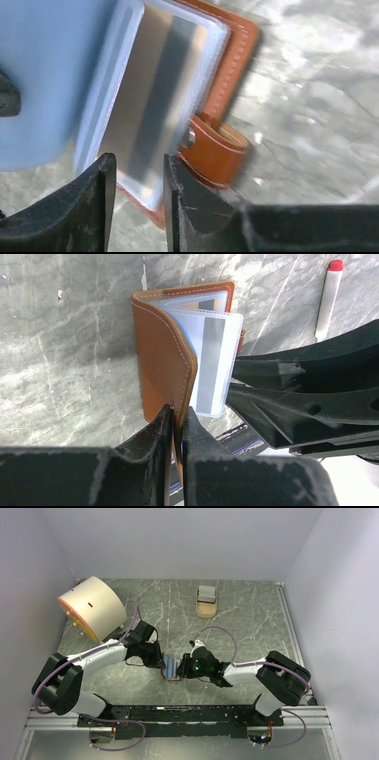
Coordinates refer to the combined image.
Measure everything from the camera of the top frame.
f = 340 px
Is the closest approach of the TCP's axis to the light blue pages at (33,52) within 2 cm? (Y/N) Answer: N.
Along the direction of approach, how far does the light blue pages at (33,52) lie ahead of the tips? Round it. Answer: 3 cm.
